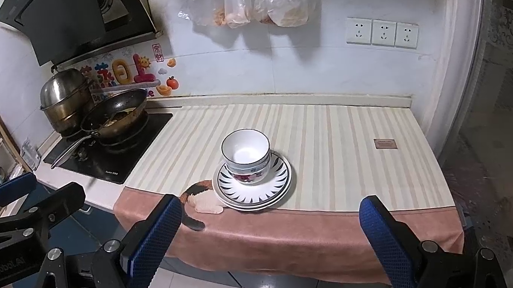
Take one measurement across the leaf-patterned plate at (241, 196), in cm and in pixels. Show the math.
Actual span ≈ 19.9 cm
Edge pixels: (216, 193), (291, 173)
Apparent span = √((291 − 216)² + (193 − 173)²) = 78 px
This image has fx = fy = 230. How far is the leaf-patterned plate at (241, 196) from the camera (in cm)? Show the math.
Distance = focal length × actual span ÷ apparent span = 230 × 19.9 ÷ 78 = 58.7 cm
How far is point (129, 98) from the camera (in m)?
0.869
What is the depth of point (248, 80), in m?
0.903
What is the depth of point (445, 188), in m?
0.513
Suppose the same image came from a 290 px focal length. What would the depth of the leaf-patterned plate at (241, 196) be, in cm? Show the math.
Distance = focal length × actual span ÷ apparent span = 290 × 19.9 ÷ 78 = 74.0 cm
